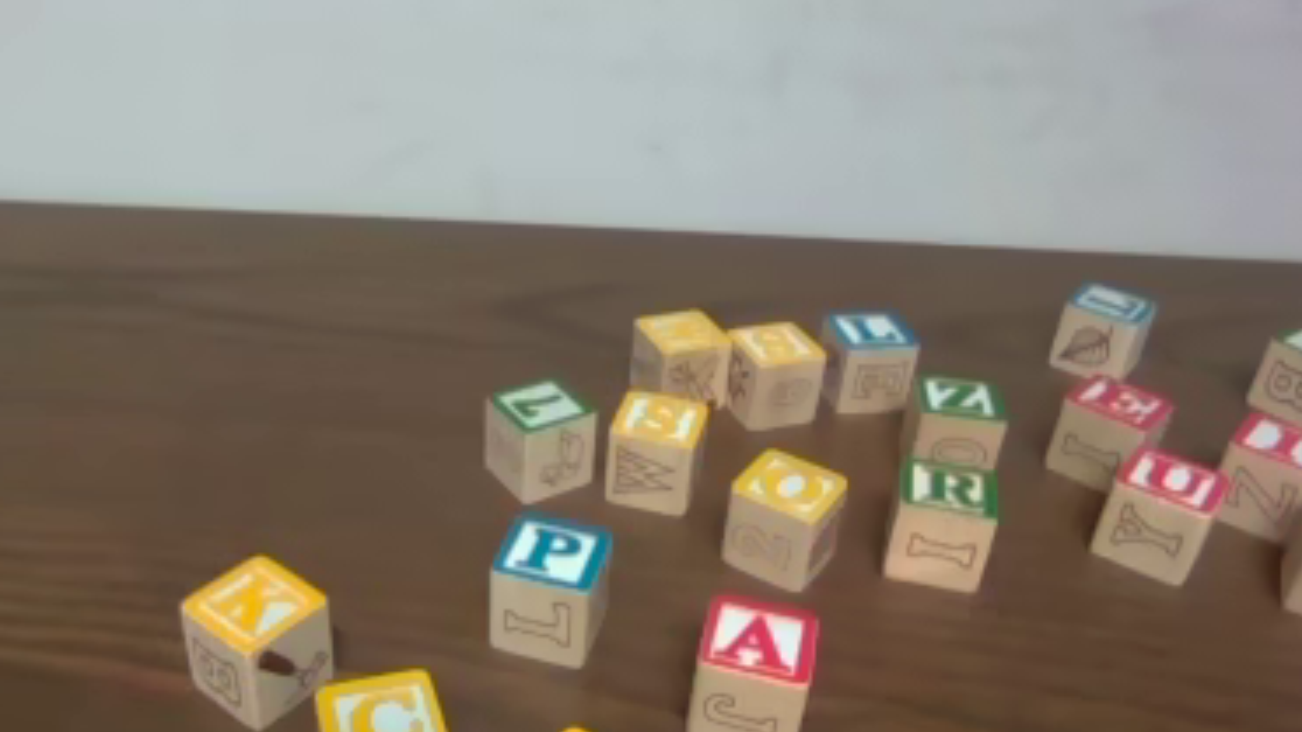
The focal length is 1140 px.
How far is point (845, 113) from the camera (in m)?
0.577
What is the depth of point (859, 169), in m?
0.592
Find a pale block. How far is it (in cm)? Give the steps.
Position in the image: (257, 618)
Edges: (198, 681), (323, 597)
Size in pixels = sqrt((323 - 198)^2 + (681 - 597)^2) = 151 px
True size: about 4.4 cm
Depth = focal length * true size / size in pixels = 1140 * 4.4 / 151 = 33.2 cm
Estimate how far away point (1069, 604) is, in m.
0.367
